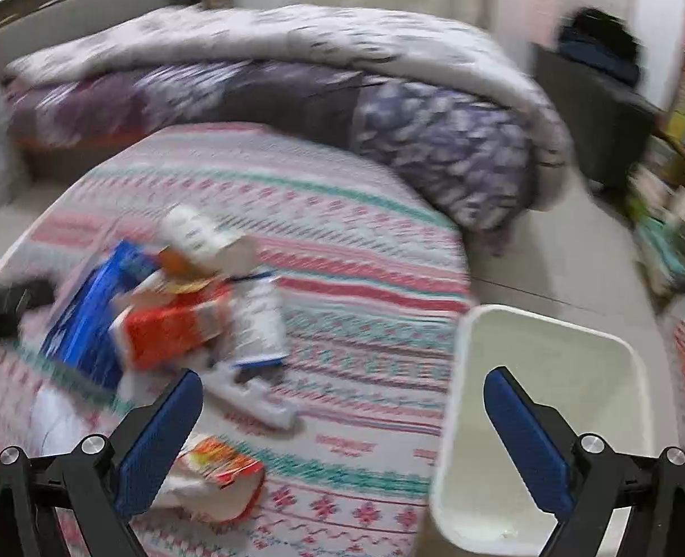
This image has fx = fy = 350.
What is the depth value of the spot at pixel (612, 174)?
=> 87.9 centimeters from the camera.
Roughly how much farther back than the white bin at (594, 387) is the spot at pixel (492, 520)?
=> 5.2 centimeters behind.
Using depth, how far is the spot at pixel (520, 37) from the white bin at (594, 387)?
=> Best guess: 240.6 centimeters.
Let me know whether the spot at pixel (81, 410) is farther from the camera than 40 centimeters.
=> no
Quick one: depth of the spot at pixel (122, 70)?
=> 65.7 centimeters.
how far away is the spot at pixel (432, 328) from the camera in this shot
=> Around 28.8 centimeters.
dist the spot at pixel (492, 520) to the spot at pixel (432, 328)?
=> 32.5 centimeters
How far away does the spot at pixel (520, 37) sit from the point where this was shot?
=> Maybe 168.4 centimeters.
